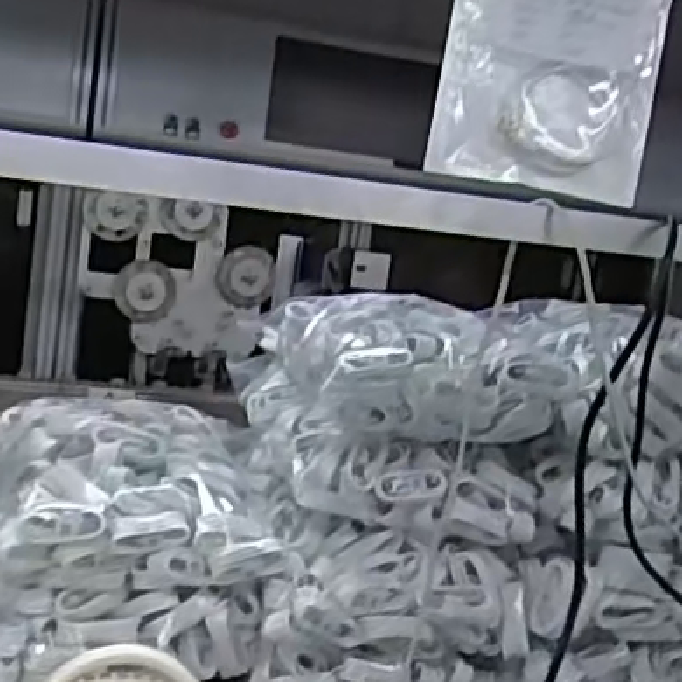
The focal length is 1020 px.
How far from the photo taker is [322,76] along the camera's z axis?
7.147ft

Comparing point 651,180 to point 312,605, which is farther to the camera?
point 312,605

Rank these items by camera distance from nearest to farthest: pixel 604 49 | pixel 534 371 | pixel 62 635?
pixel 604 49
pixel 62 635
pixel 534 371

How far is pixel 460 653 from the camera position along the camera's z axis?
0.907 meters

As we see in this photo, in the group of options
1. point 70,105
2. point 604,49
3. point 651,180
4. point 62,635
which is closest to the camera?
point 604,49

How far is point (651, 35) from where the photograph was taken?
0.653 metres

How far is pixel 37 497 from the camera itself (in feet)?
2.684

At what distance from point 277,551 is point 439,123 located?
1.310ft

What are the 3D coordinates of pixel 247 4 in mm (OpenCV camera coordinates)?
(-200, -720, 2149)

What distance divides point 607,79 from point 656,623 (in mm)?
509

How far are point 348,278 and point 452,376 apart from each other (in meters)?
1.624

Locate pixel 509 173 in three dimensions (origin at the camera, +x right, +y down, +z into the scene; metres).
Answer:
(0.108, -0.107, 0.648)

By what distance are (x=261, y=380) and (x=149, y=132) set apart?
127.1cm

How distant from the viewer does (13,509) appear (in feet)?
2.738

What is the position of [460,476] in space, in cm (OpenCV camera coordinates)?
(10.6, 12.0, 90.6)

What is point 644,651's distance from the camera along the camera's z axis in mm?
927

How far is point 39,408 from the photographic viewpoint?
0.996 m

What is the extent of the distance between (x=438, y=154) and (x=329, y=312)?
39.9cm

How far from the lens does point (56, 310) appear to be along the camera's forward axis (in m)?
2.554

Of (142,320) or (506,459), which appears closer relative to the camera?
(506,459)

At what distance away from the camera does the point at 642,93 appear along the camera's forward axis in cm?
65.9

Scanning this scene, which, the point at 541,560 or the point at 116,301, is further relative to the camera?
the point at 116,301

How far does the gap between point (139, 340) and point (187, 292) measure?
15.9 centimetres
